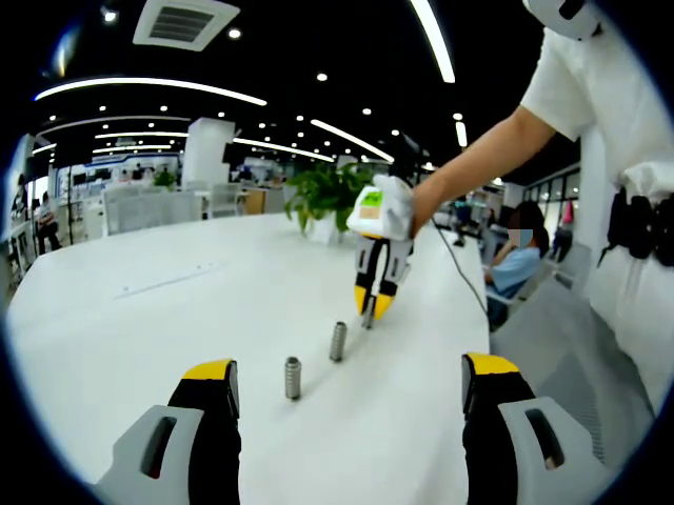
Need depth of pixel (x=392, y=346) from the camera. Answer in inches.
12.1 inches.

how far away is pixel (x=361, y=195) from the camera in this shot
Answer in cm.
26.5 centimeters.

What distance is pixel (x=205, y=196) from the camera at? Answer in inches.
101.9 inches.

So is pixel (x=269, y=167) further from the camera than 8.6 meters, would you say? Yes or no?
No.

